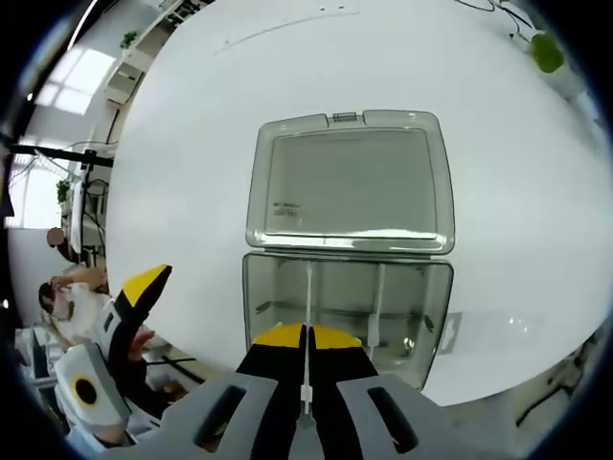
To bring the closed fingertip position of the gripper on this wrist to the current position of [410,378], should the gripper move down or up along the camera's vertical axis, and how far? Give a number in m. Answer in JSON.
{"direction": "down", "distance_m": 0.091}

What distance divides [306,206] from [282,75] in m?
0.190

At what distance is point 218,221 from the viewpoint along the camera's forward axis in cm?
22.5

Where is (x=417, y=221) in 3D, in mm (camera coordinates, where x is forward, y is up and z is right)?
(135, 10, 82)

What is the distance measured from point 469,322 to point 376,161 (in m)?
0.180

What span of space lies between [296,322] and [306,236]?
3.74 inches

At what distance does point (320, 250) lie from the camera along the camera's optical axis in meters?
0.151

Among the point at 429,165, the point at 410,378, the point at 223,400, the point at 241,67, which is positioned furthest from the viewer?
the point at 241,67

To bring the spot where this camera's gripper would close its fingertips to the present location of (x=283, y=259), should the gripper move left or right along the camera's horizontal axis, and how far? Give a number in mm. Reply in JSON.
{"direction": "left", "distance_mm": 27}

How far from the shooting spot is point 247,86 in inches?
8.56

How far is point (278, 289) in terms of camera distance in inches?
7.82

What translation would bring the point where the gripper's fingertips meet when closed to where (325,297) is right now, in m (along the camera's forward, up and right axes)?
(0.058, 0.003, 0.013)

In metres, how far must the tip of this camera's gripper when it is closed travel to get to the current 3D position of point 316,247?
0.059

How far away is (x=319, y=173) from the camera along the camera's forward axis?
16.1 centimetres

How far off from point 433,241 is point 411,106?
0.140 metres

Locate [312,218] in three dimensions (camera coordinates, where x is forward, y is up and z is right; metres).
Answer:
(0.160, 0.013, 0.004)

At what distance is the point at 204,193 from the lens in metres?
0.234

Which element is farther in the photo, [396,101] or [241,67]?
[241,67]

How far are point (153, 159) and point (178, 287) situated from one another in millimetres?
249

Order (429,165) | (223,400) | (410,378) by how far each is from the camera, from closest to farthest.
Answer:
(223,400) < (429,165) < (410,378)

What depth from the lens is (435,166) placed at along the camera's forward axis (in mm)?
129

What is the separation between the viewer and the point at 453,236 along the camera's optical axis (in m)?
0.115

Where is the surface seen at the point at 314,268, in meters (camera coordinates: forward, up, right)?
(0.187, -0.032, 0.007)

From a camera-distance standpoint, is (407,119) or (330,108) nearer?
(407,119)

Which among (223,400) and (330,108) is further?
(330,108)

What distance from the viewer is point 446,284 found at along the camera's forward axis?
0.368 ft

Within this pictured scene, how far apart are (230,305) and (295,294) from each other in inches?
3.51
